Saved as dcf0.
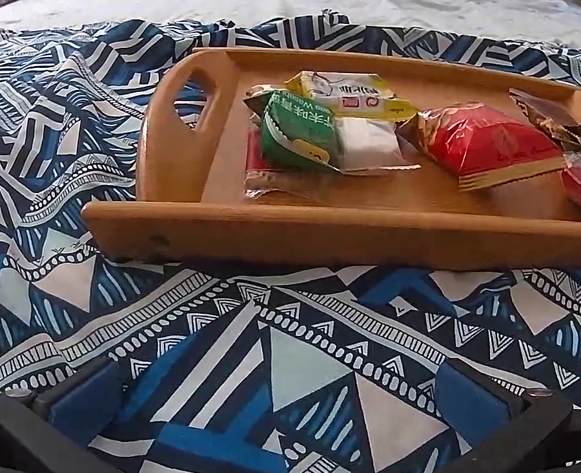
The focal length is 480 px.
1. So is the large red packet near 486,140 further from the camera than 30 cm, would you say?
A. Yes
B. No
B.
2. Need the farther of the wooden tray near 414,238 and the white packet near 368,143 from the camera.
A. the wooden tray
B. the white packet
B.
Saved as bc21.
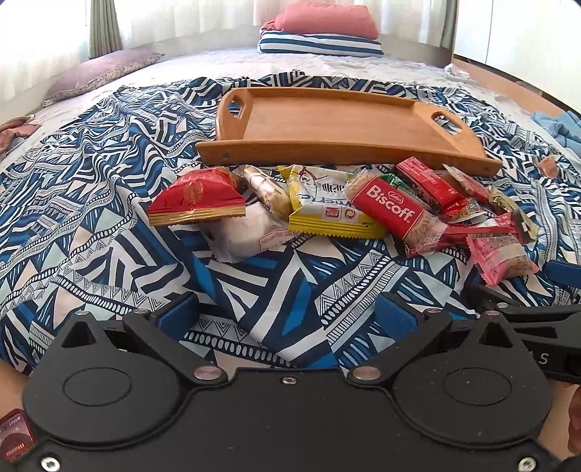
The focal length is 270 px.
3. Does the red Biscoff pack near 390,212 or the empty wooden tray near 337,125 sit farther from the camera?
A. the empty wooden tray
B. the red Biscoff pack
A.
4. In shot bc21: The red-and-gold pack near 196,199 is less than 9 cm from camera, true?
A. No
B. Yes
A.
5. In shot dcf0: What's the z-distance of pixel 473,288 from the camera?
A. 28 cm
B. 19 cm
B.
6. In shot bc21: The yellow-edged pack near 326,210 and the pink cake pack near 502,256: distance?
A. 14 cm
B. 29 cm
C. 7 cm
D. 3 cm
A.
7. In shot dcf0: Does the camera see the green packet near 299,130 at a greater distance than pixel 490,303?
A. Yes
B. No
A.
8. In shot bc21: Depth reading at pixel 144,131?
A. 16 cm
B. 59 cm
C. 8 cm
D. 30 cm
D.
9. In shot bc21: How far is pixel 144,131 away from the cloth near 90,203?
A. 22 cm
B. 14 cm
B.
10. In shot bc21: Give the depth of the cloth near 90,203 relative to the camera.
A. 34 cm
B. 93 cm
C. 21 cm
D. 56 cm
C.
